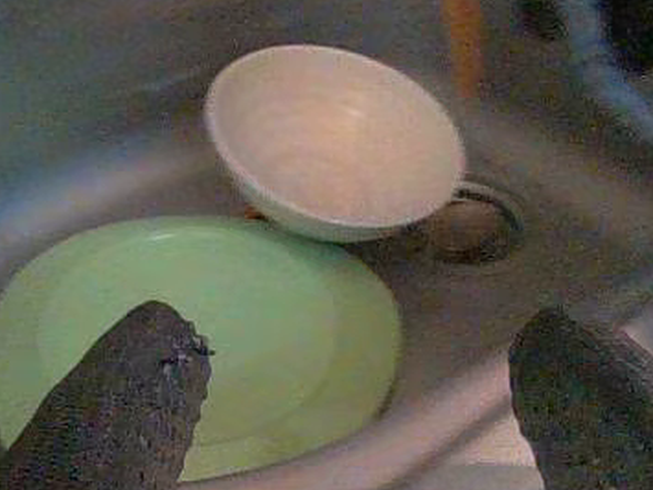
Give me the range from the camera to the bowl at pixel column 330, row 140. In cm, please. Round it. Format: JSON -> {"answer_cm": 47}
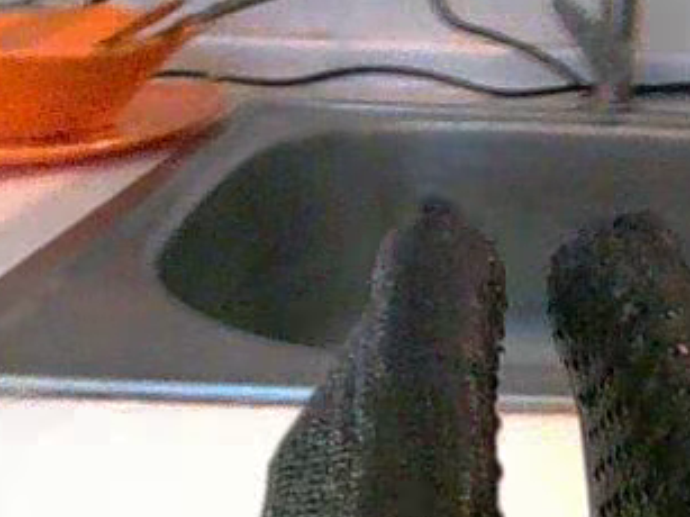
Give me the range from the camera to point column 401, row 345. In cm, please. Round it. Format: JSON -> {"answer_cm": 7}
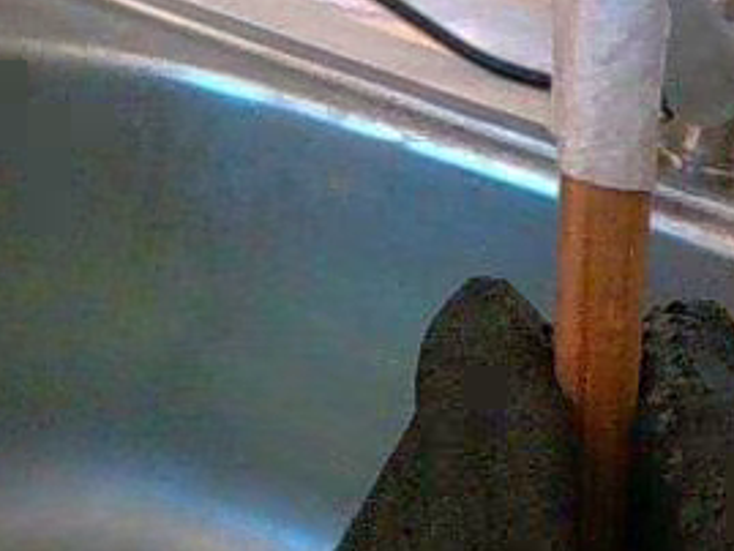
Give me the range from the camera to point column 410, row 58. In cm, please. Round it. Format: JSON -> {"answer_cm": 38}
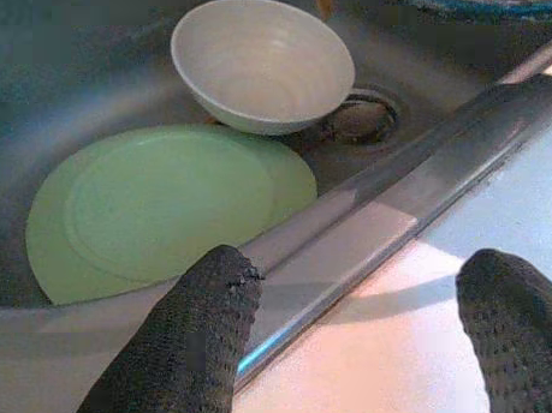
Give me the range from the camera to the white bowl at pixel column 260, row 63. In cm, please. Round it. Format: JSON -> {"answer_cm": 44}
